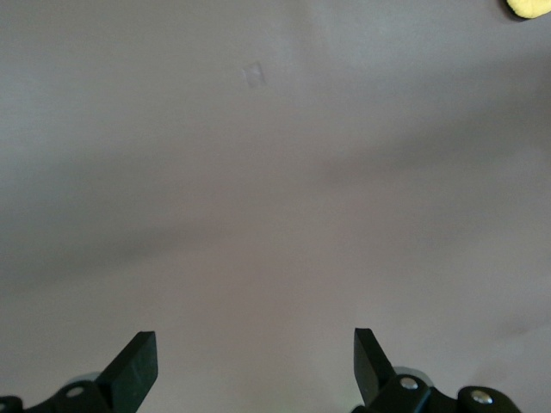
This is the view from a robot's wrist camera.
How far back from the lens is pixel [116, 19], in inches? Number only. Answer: 15
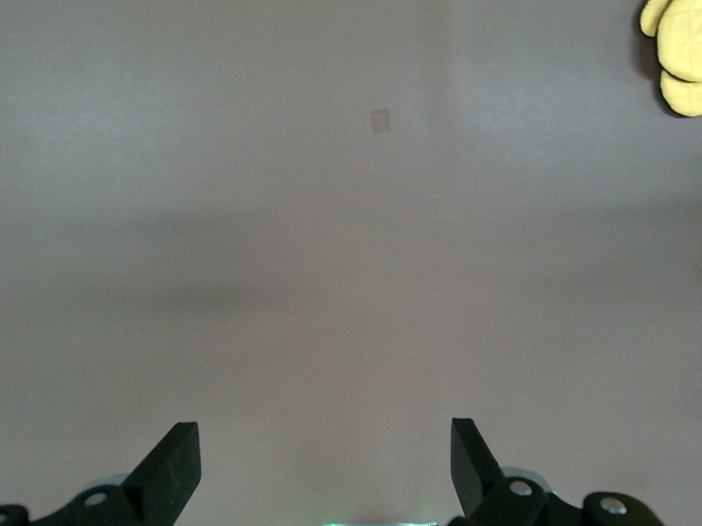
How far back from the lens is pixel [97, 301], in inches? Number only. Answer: 23
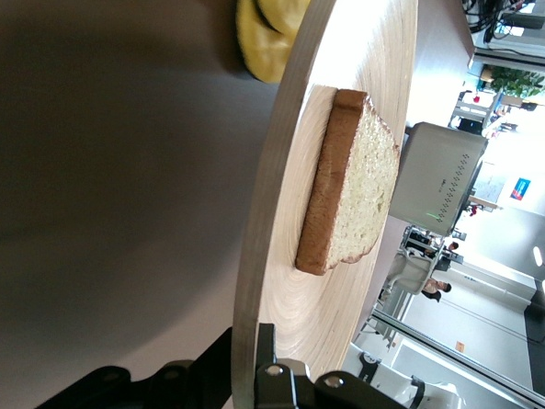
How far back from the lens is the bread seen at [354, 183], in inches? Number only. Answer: 8
